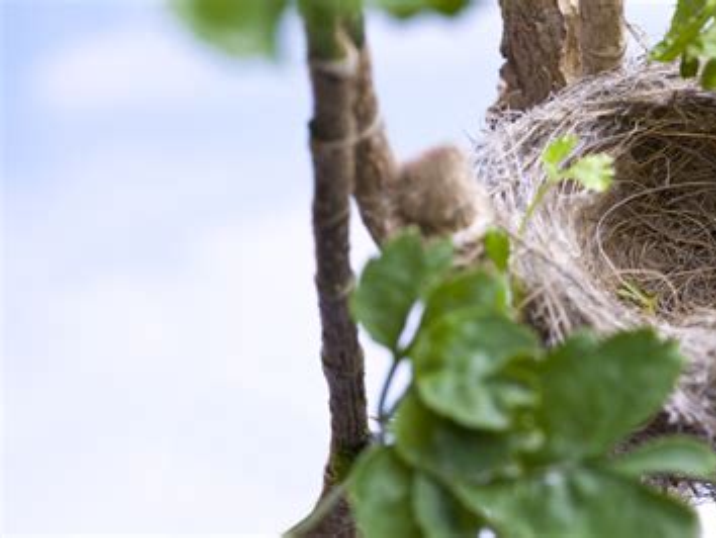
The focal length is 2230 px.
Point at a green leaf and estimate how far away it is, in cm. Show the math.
Pixel: (603, 389)
Edges: (545, 431), (672, 342)
Apparent size = sqrt((672 - 545)**2 + (431 - 342)**2) = 155 px
Physical size ~ 3.3 cm
Distance = focal length * physical size / apparent size = 2230 * 3.3 / 155 = 47.5 cm
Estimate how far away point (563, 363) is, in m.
0.48
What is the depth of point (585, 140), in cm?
64.8
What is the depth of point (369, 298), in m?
0.50
